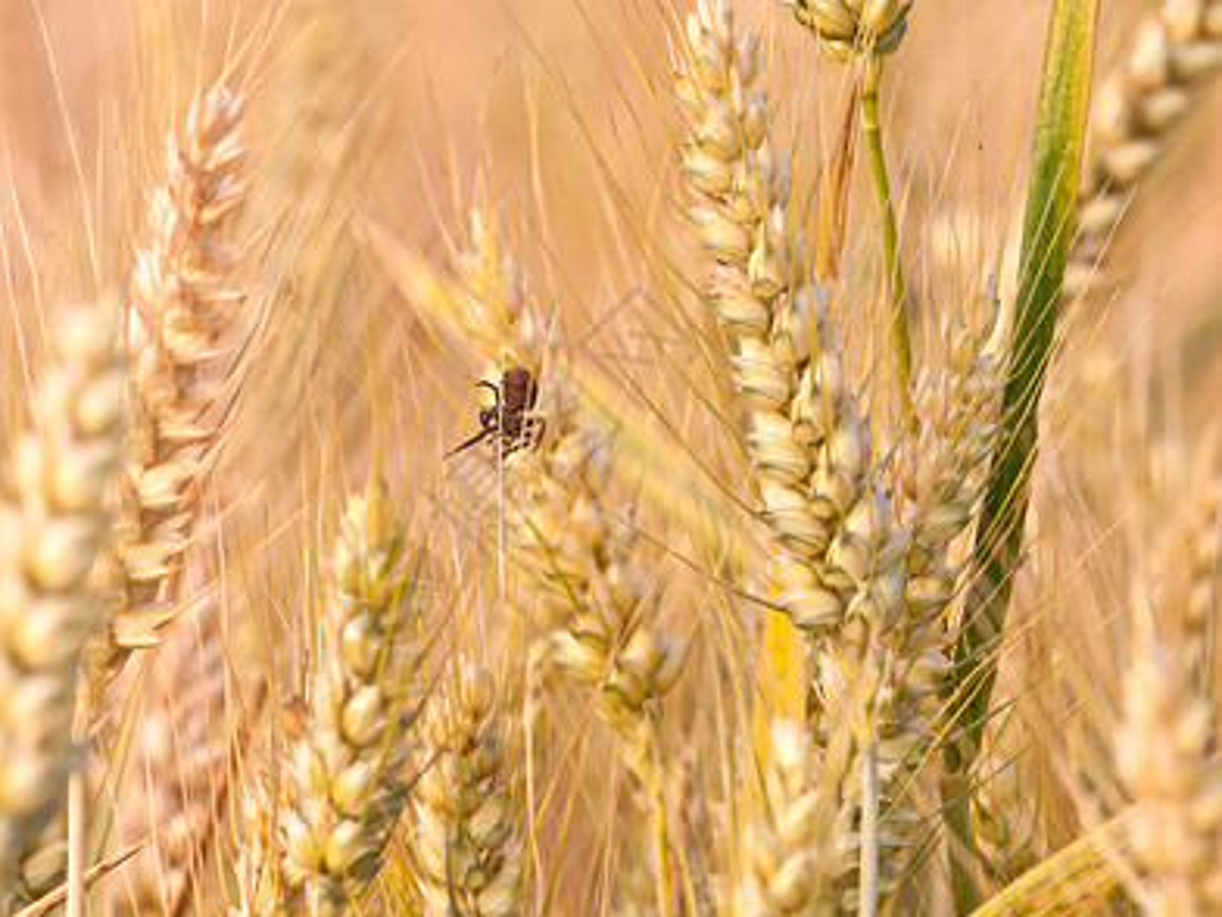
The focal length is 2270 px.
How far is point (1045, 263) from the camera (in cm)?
29.9
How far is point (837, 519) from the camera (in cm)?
28.1
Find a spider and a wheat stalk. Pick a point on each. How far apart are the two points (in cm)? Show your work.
Spider: pixel (509, 416), depth ≈ 33.3 cm
Wheat stalk: pixel (179, 363), depth ≈ 29.7 cm
Offset in the image plane ≈ 4.3 cm
Depth offset = 33.3 − 29.7 = 3.6 cm
Distance = √(offset in the image plane² + depth offset²) = √(4.3² + 3.6²) = 5.6 cm
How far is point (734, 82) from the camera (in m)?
0.291
